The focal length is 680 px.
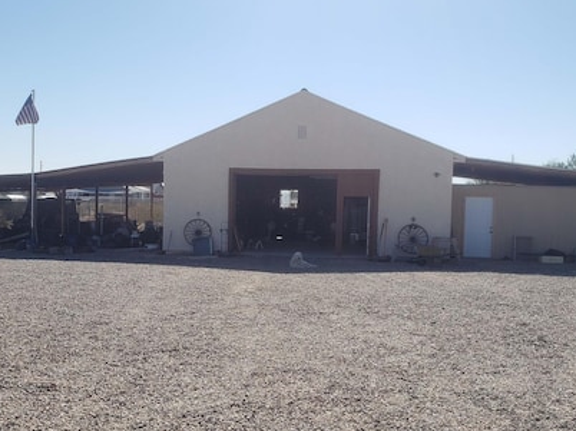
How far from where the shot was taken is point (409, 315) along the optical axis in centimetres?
1043

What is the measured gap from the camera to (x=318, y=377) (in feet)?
22.0

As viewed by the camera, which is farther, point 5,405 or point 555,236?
point 555,236

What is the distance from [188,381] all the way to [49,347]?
7.21 feet

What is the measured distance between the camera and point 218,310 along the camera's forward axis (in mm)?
10667

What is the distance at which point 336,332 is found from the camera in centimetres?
898

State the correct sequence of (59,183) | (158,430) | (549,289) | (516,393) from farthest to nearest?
(59,183) → (549,289) → (516,393) → (158,430)

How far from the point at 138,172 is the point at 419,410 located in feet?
67.1

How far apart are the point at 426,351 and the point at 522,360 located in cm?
108

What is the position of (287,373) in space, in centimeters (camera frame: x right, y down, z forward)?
(-1, 160, 686)

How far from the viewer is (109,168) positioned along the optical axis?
73.6 ft

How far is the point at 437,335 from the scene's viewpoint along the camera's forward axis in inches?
352

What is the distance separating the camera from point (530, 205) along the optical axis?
2155cm

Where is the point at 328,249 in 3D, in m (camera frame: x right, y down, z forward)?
(1.43, 1.21, 23.83)

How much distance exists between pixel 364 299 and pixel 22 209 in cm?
2490

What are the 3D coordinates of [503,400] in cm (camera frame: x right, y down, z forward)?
(194, 166, 604)

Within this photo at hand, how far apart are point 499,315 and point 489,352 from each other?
9.06 feet

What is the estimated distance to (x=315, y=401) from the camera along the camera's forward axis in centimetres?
589

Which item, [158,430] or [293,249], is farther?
[293,249]

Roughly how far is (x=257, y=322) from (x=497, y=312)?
157 inches

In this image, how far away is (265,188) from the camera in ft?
95.9

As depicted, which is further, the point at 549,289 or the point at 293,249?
the point at 293,249

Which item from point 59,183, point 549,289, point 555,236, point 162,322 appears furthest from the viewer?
point 59,183
